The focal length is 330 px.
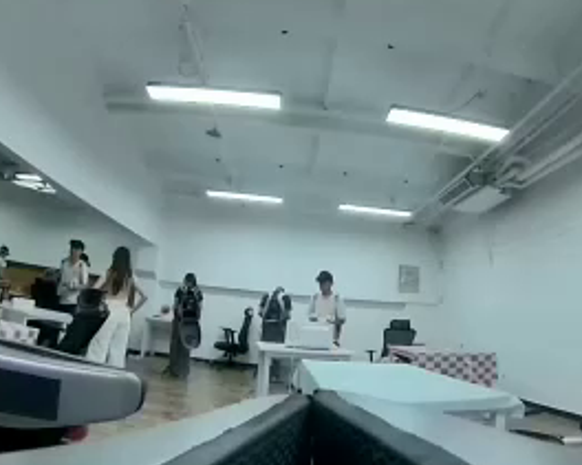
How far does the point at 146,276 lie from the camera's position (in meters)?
5.722

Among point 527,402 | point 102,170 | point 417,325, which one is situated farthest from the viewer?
point 417,325

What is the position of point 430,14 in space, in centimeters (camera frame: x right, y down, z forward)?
(122.3, -195.3, 249.8)

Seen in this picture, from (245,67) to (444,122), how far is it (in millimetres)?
2223

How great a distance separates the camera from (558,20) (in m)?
2.194

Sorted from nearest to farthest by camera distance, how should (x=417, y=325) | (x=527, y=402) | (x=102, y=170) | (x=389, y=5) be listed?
(x=389, y=5) → (x=527, y=402) → (x=102, y=170) → (x=417, y=325)

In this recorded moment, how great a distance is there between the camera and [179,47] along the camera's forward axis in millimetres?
3136

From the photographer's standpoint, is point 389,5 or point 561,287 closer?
point 389,5

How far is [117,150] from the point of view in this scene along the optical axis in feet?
14.728

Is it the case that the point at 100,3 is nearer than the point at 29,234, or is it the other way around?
the point at 100,3

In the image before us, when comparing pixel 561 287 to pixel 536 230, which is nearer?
pixel 561 287

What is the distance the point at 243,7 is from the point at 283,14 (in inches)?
14.39

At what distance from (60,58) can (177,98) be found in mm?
1352

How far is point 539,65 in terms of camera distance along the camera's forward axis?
2.696 metres

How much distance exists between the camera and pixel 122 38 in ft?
9.947

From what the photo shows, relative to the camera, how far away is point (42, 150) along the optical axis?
3.056m

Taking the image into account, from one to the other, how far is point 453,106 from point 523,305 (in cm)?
275.3

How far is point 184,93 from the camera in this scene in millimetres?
3559

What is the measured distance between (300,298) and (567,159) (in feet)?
15.385

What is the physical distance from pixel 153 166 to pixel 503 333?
5936 mm

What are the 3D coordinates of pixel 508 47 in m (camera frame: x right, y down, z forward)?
(2.099, -1.822, 2.620)

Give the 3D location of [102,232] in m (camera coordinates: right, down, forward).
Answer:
(-2.955, 0.005, 4.907)

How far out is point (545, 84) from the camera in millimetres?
2896
